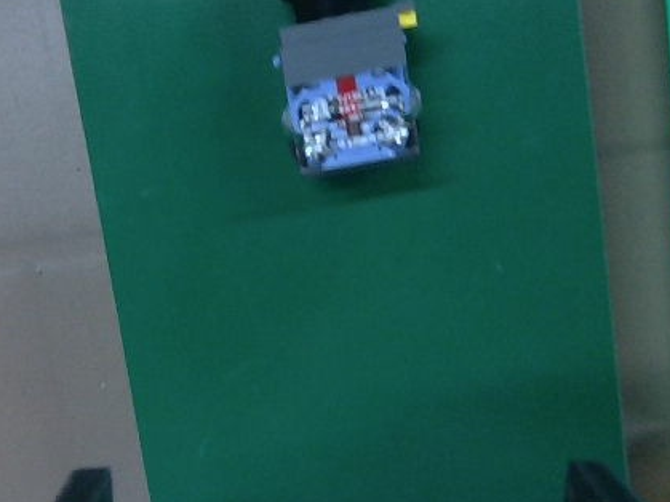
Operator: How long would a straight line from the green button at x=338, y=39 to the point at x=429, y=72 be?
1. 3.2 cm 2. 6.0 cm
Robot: 1
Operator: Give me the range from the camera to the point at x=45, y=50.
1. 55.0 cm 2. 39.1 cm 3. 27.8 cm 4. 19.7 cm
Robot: 3
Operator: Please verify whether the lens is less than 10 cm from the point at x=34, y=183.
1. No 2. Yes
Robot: 1
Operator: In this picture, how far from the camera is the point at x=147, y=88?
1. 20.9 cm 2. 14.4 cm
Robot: 1
